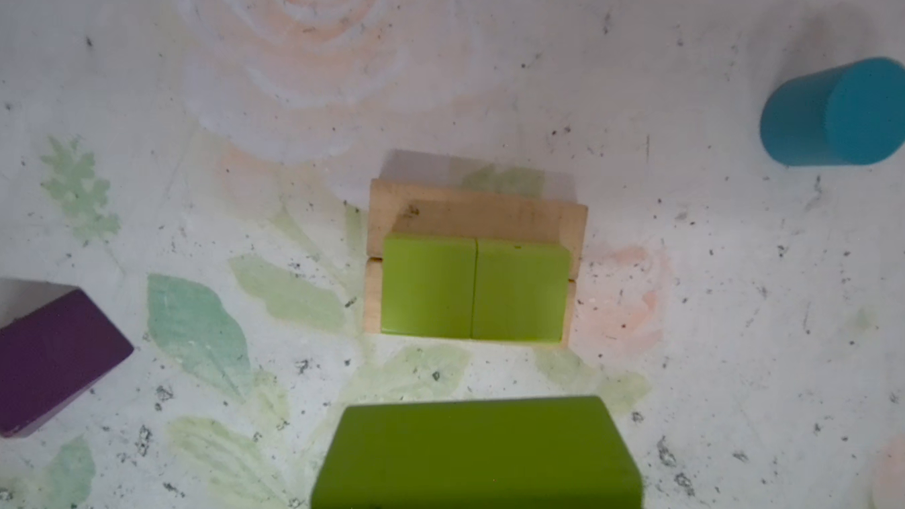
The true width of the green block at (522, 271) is 3.0 centimeters.
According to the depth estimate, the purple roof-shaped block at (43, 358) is 15.5 centimeters from the camera.
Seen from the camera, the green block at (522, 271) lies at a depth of 14.3 centimeters.
